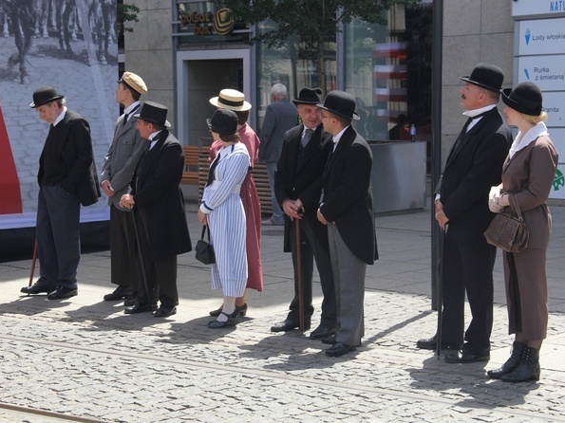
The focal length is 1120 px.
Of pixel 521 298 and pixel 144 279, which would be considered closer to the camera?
pixel 521 298

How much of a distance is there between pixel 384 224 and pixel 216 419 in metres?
9.91

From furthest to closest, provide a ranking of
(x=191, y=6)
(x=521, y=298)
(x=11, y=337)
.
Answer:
1. (x=191, y=6)
2. (x=11, y=337)
3. (x=521, y=298)

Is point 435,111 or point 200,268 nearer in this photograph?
point 435,111

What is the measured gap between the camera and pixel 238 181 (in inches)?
339

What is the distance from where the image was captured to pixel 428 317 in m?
8.88

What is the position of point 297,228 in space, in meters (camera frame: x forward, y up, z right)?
(8.24, -0.12, 0.11)

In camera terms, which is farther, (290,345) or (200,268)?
(200,268)

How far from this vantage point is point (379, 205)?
16477mm

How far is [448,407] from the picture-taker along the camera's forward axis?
6144 mm

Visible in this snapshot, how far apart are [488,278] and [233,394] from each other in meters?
1.90

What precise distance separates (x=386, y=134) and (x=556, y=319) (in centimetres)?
1157

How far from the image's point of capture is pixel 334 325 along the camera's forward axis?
8.19 m

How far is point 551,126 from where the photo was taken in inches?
700

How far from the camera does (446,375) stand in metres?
7.02

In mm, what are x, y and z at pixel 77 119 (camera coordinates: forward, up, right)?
(10073, 830, -1839)

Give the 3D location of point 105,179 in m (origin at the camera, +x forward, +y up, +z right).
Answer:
(9.81, 0.28, -1.54)

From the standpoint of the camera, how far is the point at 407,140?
754 inches

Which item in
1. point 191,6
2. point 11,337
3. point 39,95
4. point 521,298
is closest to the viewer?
point 521,298

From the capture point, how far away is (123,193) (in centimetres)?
965

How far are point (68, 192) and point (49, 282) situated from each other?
2.77 feet

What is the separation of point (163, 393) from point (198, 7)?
1704 cm

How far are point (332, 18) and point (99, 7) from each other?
5760mm
